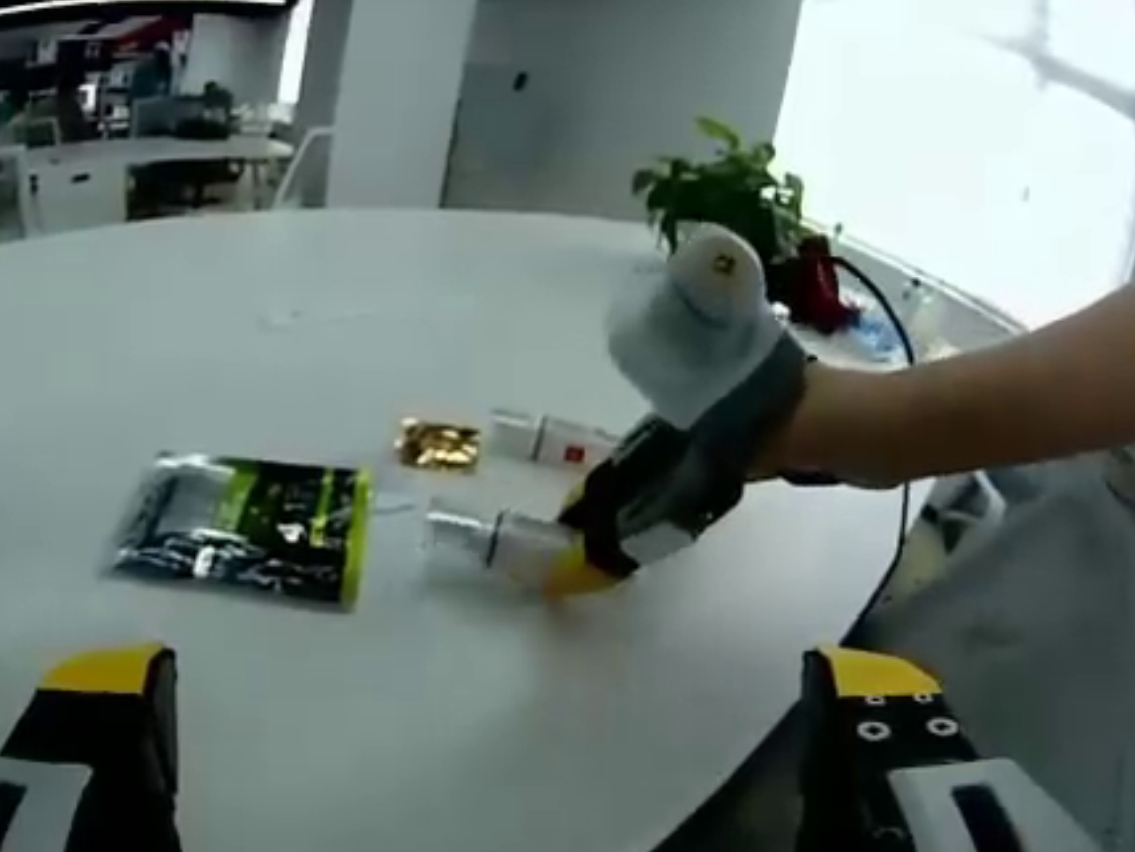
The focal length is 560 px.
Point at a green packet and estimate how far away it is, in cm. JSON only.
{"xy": [223, 522], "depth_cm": 31.6}
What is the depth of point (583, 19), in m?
2.741
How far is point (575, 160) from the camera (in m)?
3.050
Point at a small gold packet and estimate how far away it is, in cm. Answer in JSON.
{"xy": [435, 445], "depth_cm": 43.6}
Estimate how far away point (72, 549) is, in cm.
26.5
